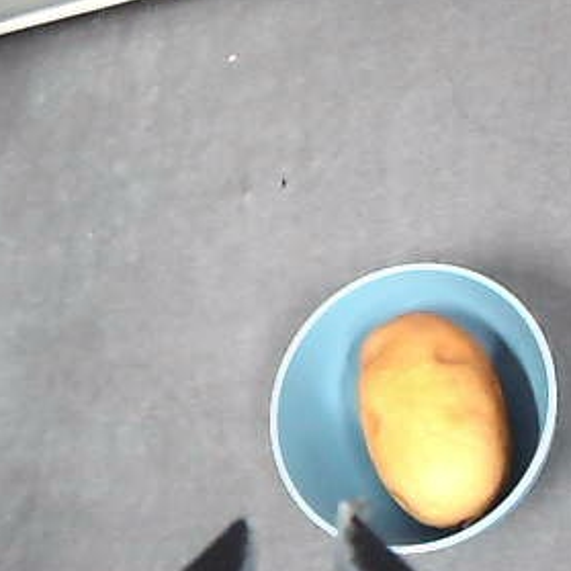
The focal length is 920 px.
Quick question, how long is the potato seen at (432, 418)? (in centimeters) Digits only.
9.1
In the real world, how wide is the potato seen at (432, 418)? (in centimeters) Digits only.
5.7
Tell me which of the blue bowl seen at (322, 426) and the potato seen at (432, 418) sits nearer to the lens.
potato
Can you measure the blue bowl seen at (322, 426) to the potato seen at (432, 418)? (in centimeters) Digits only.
7.0
